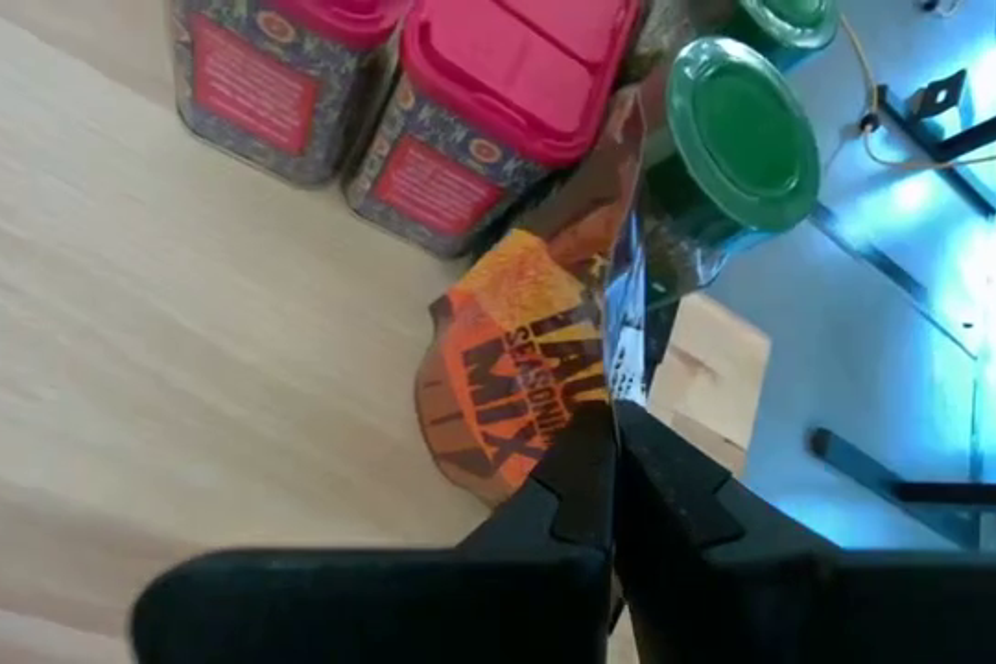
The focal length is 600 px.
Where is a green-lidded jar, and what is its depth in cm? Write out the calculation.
Location: (733, 172)
Endpoints: (713, 36), (737, 251)
Span in the image = √((737 − 713)² + (251 − 36)²) = 216 px
Real span ≈ 4.5 cm
Distance from the camera = focal length × real span ÷ span in the image = 600 × 4.5 ÷ 216 = 12.5 cm
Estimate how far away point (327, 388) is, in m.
0.176
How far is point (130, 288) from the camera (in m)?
0.157
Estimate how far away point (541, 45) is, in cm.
13.4
